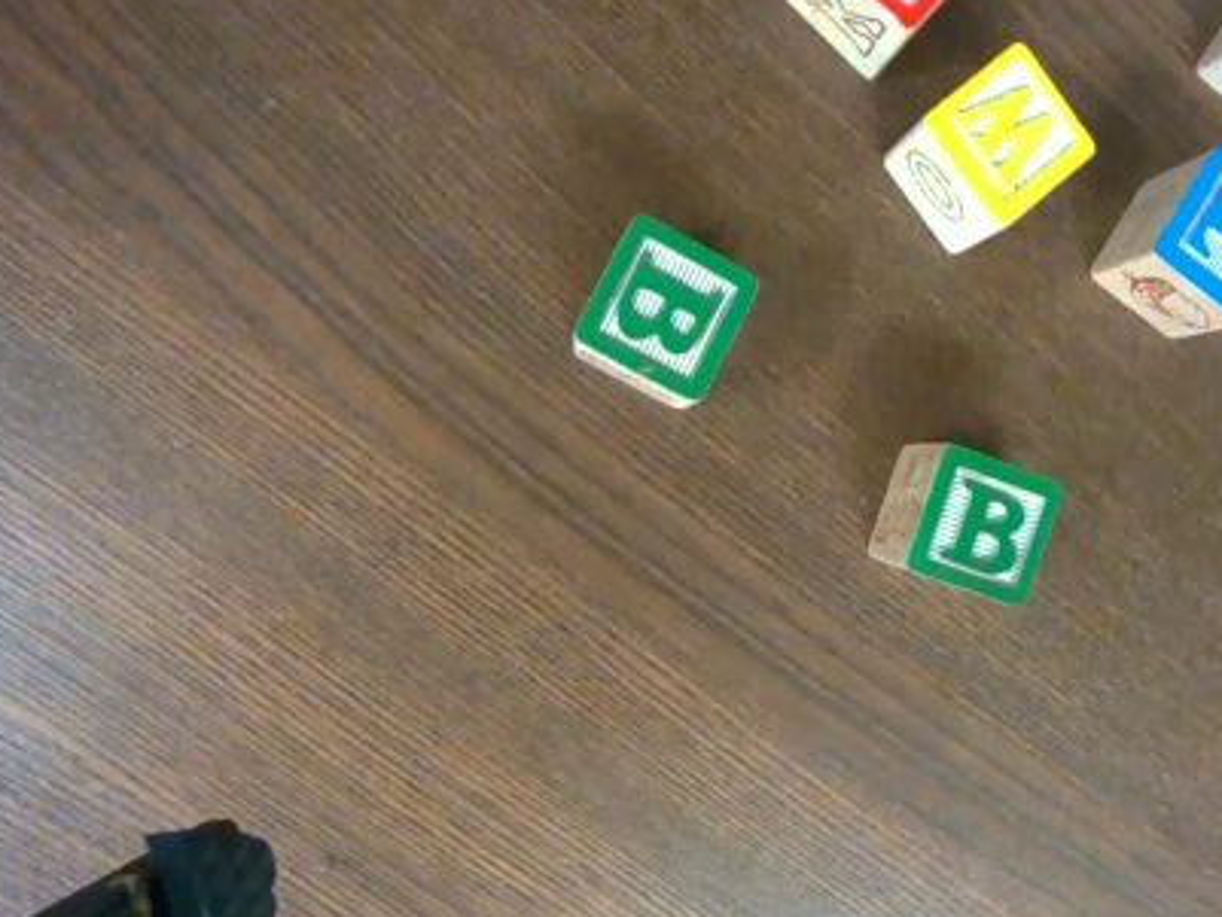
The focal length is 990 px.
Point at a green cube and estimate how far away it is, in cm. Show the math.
Position in the image: (668, 309)
Endpoints: (630, 381), (700, 246)
Span in the image = √((700 − 630)² + (381 − 246)²) = 152 px
True span ≈ 3.2 cm
Depth = focal length × true span / span in the image = 990 × 3.2 / 152 = 20.8 cm
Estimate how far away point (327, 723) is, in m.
0.229
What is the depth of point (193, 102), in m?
0.217
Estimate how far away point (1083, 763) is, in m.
0.262
